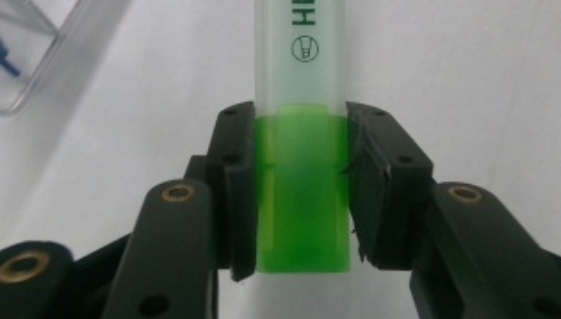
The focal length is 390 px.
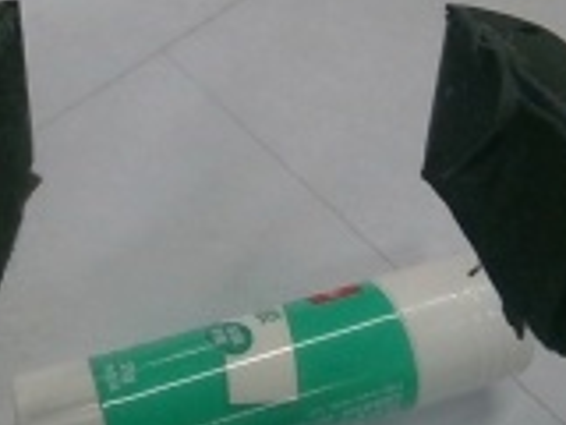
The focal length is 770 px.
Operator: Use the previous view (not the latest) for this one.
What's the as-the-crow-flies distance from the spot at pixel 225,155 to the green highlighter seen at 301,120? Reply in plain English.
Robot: The estimated distance from the green highlighter seen at 301,120 to the spot at pixel 225,155 is 2.1 cm.
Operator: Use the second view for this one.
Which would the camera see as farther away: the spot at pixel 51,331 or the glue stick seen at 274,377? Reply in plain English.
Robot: Looking at the spot at pixel 51,331 and the glue stick seen at 274,377, the one further back is the spot at pixel 51,331.
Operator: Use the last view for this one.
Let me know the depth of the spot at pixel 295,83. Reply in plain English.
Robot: Measured from the camera, the spot at pixel 295,83 is 20.3 cm away.
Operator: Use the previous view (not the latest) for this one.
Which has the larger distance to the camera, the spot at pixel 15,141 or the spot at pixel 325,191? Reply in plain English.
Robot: Ranking the spot at pixel 15,141 and the spot at pixel 325,191 by depth, the farther comes out as the spot at pixel 15,141.
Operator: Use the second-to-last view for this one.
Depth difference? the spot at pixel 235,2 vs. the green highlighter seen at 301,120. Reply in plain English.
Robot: The difference in camera distance, the spot at pixel 235,2 minus the green highlighter seen at 301,120, is 8.8 cm.
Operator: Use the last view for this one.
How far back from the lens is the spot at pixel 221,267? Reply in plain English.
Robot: The spot at pixel 221,267 lies at roughly 17.5 cm from the camera.
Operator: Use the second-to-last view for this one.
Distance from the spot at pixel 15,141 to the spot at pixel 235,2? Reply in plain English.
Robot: The distance separating the spot at pixel 235,2 and the spot at pixel 15,141 is roughly 11.4 cm.
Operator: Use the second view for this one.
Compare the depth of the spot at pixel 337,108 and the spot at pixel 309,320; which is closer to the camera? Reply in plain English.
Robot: Comparing the spot at pixel 337,108 and the spot at pixel 309,320, the smaller distance from the camera belongs to the spot at pixel 309,320.
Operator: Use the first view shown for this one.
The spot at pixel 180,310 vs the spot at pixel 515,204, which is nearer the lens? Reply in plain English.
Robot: Comparing the spot at pixel 180,310 and the spot at pixel 515,204, the smaller distance from the camera belongs to the spot at pixel 180,310.
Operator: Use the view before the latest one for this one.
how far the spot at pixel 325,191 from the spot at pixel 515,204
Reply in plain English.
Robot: The distance separating the spot at pixel 325,191 and the spot at pixel 515,204 is roughly 10.6 cm.
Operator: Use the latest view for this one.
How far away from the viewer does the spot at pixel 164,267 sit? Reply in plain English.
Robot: The spot at pixel 164,267 has a depth from the camera of 17.3 cm.
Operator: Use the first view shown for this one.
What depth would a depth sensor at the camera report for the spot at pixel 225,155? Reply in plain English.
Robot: The depth at the spot at pixel 225,155 is 8.2 cm.
